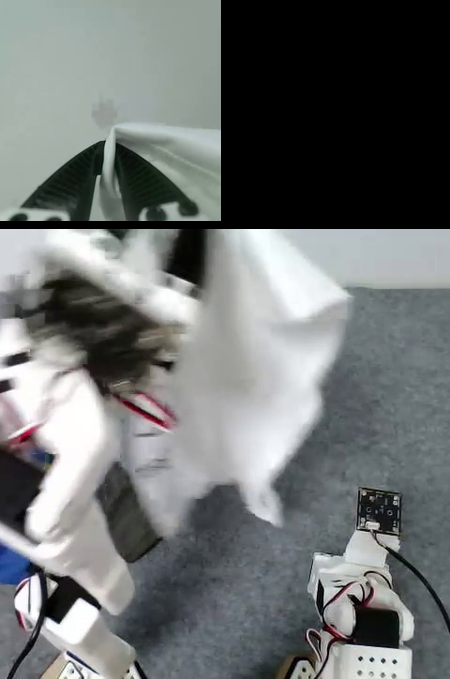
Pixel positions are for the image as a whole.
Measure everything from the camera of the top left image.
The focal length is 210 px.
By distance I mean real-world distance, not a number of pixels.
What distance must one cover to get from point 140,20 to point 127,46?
55 millimetres

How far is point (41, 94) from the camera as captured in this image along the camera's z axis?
1.071 feet

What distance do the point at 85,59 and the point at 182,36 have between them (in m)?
0.173

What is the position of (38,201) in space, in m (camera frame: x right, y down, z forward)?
(-0.029, 0.036, 0.084)

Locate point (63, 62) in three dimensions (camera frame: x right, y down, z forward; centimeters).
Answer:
(-7.5, -7.7, 33.7)

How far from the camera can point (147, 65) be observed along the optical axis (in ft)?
1.129

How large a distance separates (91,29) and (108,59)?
0.060m

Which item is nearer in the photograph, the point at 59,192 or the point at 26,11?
the point at 59,192

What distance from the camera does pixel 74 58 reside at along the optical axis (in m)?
0.339

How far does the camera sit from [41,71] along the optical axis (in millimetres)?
333

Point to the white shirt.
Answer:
(195,156)

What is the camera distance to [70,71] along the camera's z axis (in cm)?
33.5

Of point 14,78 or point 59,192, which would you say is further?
point 14,78

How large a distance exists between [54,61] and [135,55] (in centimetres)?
13.1

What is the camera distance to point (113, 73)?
0.338m

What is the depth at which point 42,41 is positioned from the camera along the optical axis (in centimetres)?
34.2

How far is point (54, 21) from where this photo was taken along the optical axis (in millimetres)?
350
